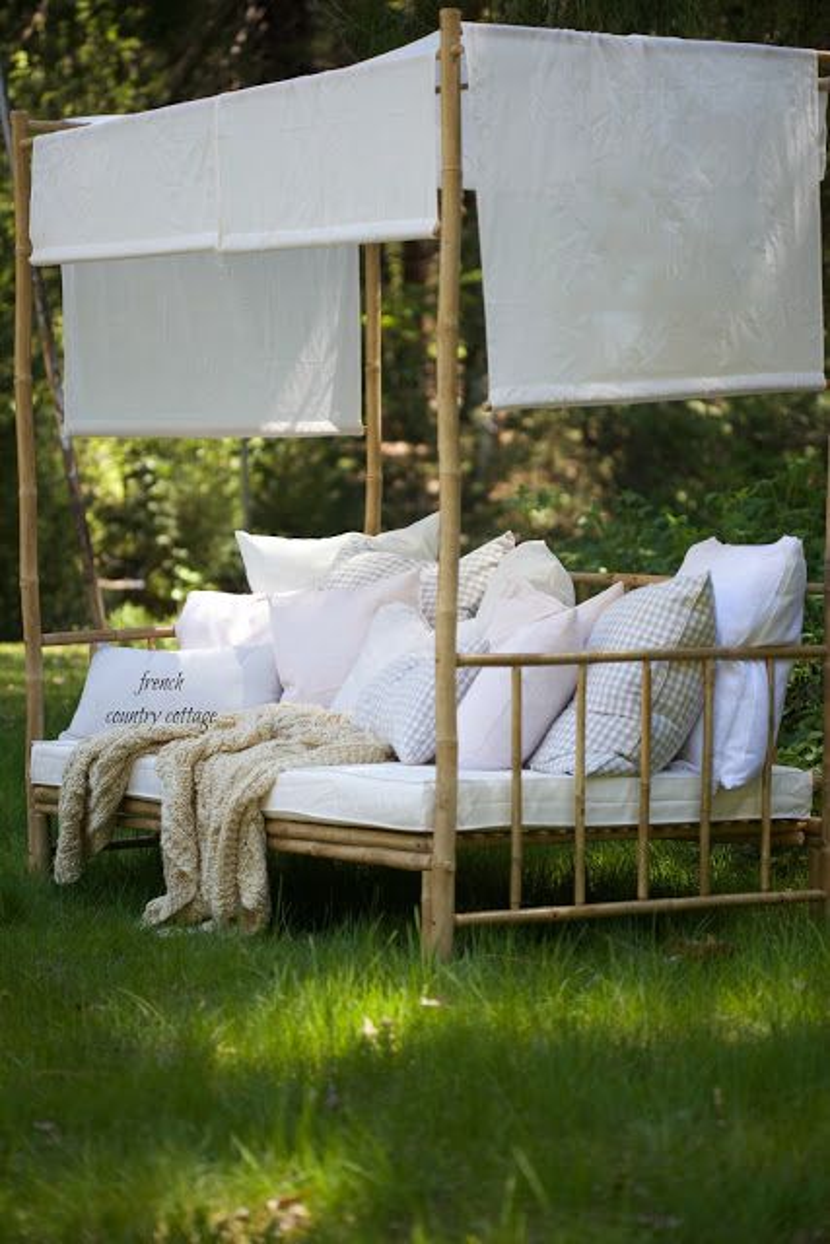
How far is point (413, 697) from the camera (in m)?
7.356
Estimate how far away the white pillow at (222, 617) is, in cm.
901.9
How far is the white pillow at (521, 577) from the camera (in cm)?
804.0
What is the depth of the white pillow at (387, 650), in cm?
814.0
